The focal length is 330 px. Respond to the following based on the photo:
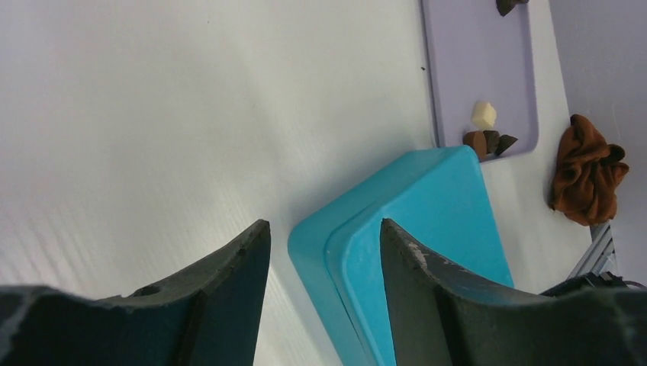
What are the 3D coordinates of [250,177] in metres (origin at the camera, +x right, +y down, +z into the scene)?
(-0.059, -0.005, 0.248)

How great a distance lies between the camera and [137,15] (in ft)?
0.680

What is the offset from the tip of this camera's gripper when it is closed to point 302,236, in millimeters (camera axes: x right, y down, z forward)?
(-18, 21, 102)

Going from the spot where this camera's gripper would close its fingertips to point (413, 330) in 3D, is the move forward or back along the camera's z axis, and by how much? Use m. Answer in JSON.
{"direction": "back", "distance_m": 0.058}

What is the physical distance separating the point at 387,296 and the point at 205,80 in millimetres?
190

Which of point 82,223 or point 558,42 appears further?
point 558,42

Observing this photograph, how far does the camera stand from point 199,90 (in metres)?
0.228

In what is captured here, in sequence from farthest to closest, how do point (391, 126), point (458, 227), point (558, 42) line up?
1. point (558, 42)
2. point (391, 126)
3. point (458, 227)

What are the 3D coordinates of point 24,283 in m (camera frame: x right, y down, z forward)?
(-0.165, 0.054, 0.177)

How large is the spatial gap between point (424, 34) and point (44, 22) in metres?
0.325

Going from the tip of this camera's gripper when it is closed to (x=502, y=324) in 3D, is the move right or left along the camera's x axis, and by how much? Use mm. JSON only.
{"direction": "right", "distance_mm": 26}

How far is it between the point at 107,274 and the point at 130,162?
70mm

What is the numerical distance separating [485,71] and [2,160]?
18.36 inches

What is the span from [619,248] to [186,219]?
0.851 metres

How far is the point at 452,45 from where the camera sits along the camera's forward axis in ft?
1.246

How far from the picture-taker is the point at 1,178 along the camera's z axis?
17.2 centimetres

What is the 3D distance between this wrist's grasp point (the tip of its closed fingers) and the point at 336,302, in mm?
108

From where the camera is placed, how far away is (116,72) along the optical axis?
7.91 inches

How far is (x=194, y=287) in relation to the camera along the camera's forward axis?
0.248 feet

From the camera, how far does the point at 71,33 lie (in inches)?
7.43

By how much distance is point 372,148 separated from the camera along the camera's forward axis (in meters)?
0.316

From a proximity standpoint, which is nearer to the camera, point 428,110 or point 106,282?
point 106,282

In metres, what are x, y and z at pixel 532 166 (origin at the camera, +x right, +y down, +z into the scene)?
(0.308, -0.026, 0.493)

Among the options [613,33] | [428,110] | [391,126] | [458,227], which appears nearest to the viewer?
[458,227]

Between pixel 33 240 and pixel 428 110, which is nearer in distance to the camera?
pixel 33 240

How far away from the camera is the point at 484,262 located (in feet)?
1.019

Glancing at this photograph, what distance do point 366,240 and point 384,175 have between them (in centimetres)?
9.3
